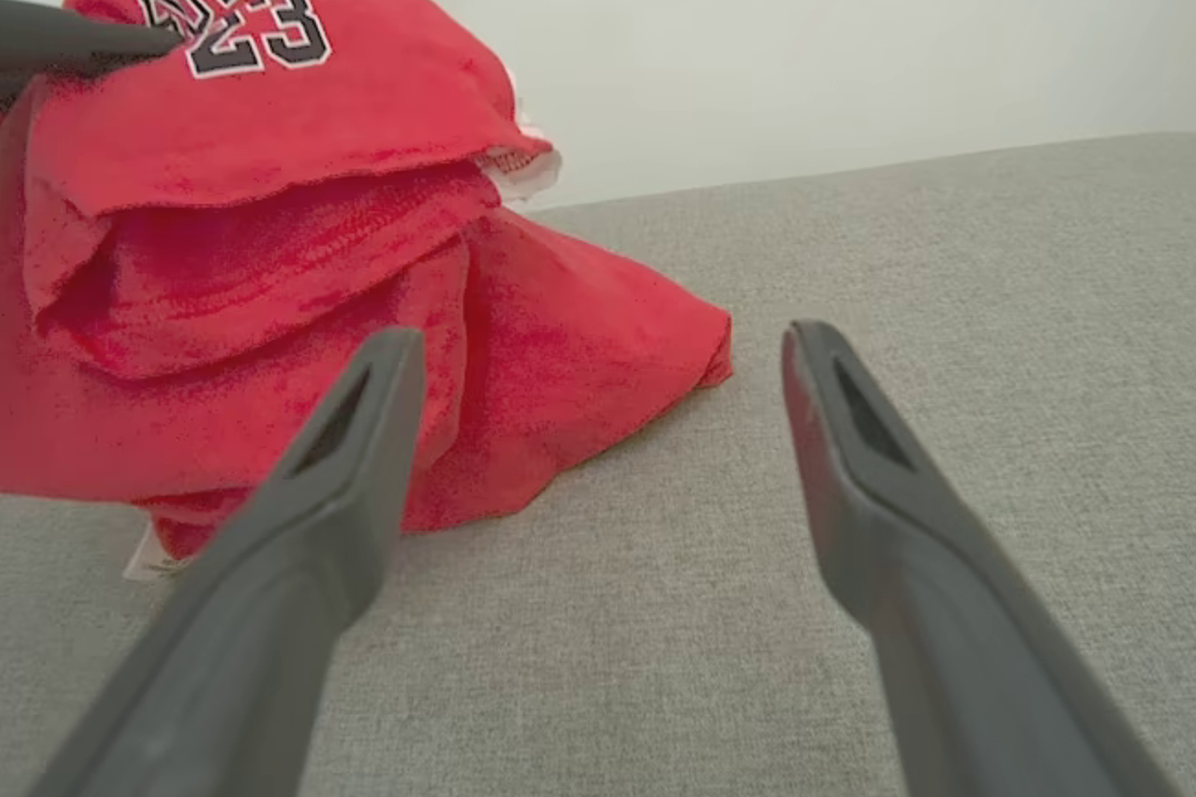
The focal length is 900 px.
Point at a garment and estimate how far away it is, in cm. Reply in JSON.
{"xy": [221, 206], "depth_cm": 20.1}
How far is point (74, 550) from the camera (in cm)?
30.8
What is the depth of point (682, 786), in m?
0.22
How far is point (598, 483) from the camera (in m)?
0.30
